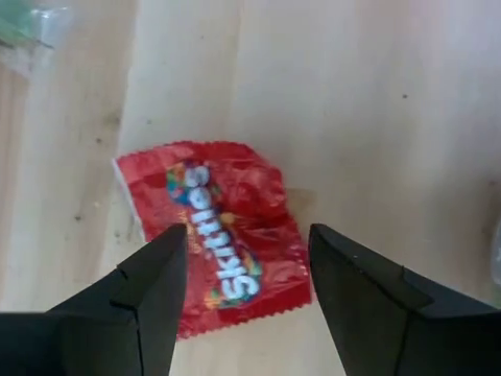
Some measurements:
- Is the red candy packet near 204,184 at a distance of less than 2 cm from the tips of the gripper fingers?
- No.
